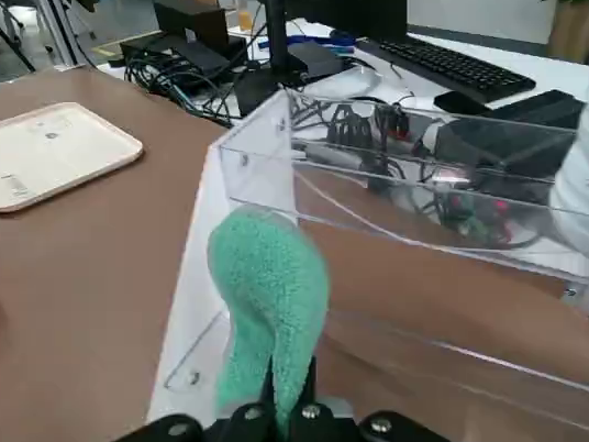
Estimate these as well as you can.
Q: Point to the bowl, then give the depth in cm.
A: Not found
Q: Where in the image do you see the cloth, and how far from the camera (in cm)?
A: (269, 290), 14.4 cm
Q: Is it the case that the spot at (313, 228) lies farther from the camera than the spot at (121, 408)?
A: Yes
